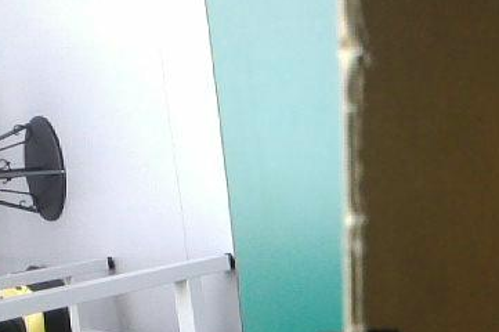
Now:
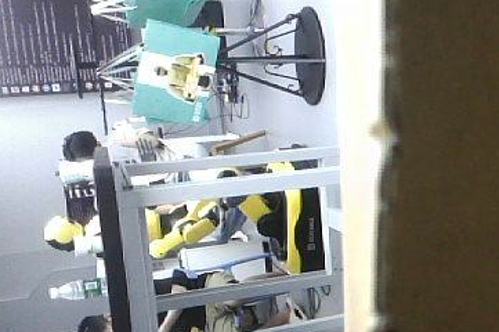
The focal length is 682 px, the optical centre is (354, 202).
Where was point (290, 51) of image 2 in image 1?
[20, 164]
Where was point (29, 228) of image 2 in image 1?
out of view
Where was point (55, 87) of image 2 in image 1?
out of view
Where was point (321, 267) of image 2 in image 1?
out of view
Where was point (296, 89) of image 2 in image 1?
[29, 204]
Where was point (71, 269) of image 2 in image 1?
out of view
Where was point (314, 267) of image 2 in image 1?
out of view
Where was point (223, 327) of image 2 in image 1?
out of view
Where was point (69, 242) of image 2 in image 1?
out of view
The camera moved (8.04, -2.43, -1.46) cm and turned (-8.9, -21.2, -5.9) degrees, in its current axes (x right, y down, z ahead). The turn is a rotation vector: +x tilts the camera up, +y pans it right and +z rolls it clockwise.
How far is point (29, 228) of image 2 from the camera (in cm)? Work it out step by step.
Match in image 1: out of view, so can't triangulate
Depth ≈ 570.3 cm
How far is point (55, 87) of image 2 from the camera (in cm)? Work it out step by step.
Match in image 1: out of view, so can't triangulate
Depth ≈ 547.1 cm
